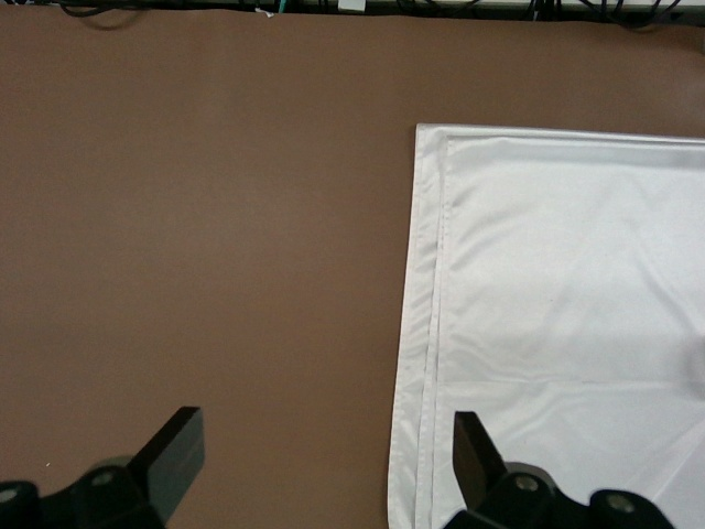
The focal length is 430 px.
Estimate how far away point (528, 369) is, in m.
0.623
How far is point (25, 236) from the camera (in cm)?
63.3
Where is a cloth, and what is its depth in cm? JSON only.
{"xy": [551, 309], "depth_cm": 61.9}
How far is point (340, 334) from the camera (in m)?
0.630
